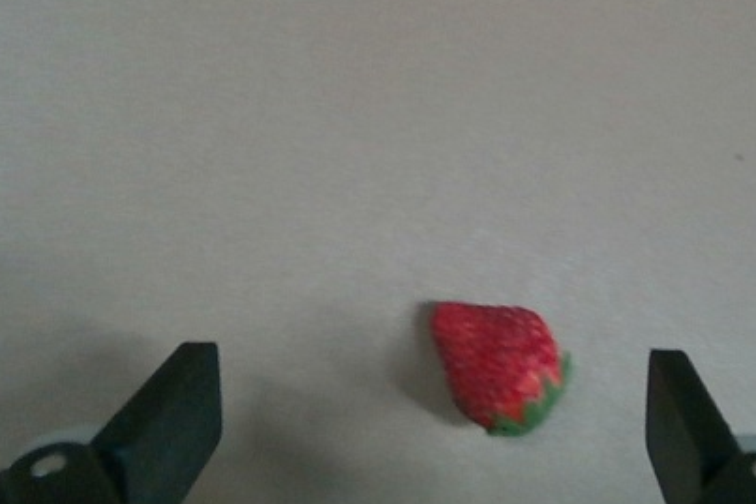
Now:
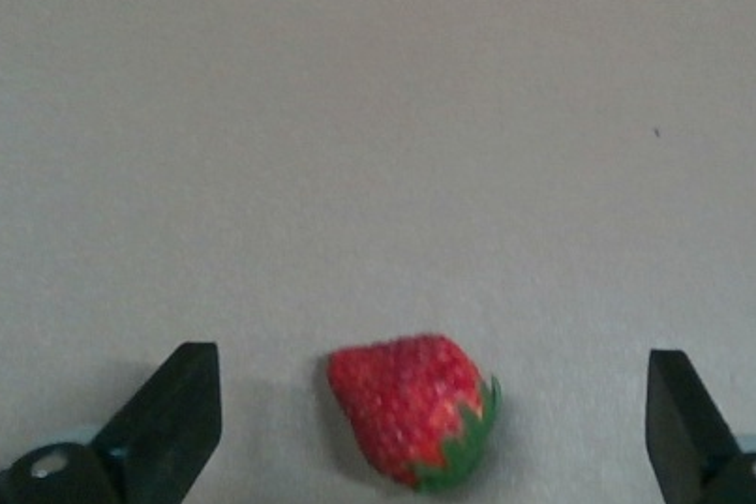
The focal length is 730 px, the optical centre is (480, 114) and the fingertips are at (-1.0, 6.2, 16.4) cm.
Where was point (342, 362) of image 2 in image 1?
[446, 315]
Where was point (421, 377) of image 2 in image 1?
[516, 347]
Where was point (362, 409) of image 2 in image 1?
[461, 361]
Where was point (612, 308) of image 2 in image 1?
[668, 307]
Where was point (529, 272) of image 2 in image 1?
[606, 263]
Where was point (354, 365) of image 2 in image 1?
[457, 320]
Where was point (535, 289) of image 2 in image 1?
[607, 279]
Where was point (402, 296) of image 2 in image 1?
[498, 264]
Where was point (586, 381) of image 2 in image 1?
[634, 365]
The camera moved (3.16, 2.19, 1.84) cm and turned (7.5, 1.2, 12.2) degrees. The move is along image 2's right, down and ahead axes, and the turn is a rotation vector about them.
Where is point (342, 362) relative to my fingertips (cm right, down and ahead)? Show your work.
In image 1: (446, 315)
Lens distortion: small
Without the rotation = (446, 315) rotated by (-7.5, -1.2, -12.2) degrees = (485, 426)
Disparity in x = 485 − 342 = 143 px
Pixels from centre = 485 − 480 = 5 px
Depth = (focal length × move right − pixels from centre × move ahead) / disparity = (730 × 3.16 − 5 × 1.84) / 143 = (2306.8 − 9.2) / 143 = 2297.6 / 143 = 16.1 cm
Right of the camera = (x − centre x) × depth / focal length = (342 − 480) × 16.1 / 730 = -3.0 cm
Down from the camera = (y − centre y) × depth / focal length = (362 − 114) × 16.1 / 730 = 5.5 cm
From the fingertips = (right, down, depth) − fingertips = (-3.0, 5.5, 16.1) − (-1.0, 6.2, 16.4) = (-2.0, -0.7, -0.3) cm
Between the fingers? maybe
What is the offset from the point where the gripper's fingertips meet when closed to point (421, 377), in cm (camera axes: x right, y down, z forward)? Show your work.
In image 1: (516, 347)
Lens distortion: small
Without the rotation = (516, 347) rotated by (-7.5, -1.2, -12.2) degrees = (564, 444)
Disparity in x = 564 − 421 = 143 px
Pixels from centre = 564 − 480 = 84 px
Depth = (focal length × move right − pixels from centre × move ahead) / disparity = (730 × 3.16 − 84 × 1.84) / 143 = (2306.8 − 154.56) / 143 = 2152.24 / 143 = 15.1 cm
Right of the camera = (x − centre x) × depth / focal length = (421 − 480) × 15.1 / 730 = -1.2 cm
Down from the camera = (y − centre y) × depth / focal length = (377 − 114) × 15.1 / 730 = 5.4 cm
From the fingertips = (right, down, depth) − fingertips = (-1.2, 5.4, 15.1) − (-1.0, 6.2, 16.4) = (-0.2, -0.8, -1.3) cm
Between the fingers? yes
